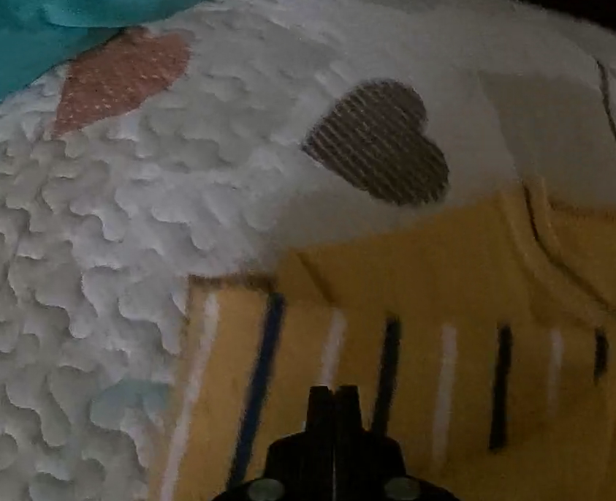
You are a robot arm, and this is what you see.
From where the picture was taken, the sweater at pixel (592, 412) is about 0.124 metres away.
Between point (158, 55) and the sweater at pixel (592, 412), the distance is 0.281 metres.
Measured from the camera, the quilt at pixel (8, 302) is 0.174 metres away.
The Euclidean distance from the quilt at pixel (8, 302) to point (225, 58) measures 0.173 metres.
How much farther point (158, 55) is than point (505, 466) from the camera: 0.124 metres.
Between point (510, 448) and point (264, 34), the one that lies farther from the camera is point (264, 34).
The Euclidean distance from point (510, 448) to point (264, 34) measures 0.250 metres.
